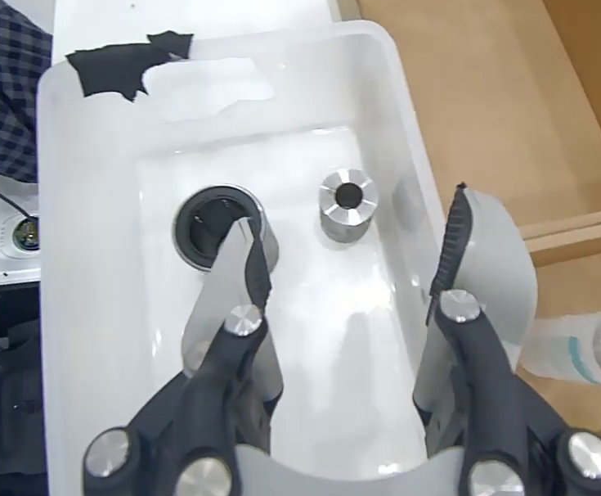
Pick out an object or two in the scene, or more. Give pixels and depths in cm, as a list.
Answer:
- black-lined round bushing (219, 220): 25.1 cm
- silver metal cylinder (346, 205): 24.7 cm

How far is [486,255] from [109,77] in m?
0.229

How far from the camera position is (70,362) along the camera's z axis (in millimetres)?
201

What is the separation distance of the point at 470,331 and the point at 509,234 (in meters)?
0.032

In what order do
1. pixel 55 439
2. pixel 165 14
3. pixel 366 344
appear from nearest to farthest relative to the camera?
1. pixel 55 439
2. pixel 366 344
3. pixel 165 14

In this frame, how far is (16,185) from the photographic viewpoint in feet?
2.193

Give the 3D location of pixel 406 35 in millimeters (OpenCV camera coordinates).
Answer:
(91, -189, 323)

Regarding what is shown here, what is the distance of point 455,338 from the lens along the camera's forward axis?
81 mm

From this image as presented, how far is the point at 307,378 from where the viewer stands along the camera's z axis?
272 mm

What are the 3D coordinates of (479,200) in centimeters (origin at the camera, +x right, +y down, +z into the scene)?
(5.0, -1.3, 10.4)

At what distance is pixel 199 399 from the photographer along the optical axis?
0.077 meters

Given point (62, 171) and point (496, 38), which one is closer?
point (62, 171)

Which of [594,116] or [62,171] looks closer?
[62,171]

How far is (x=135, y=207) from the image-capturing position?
11.94 inches

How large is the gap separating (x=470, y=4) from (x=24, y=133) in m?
0.586

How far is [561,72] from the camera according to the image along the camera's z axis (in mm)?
305

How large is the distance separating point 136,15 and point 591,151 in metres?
0.413

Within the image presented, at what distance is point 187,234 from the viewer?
0.754ft
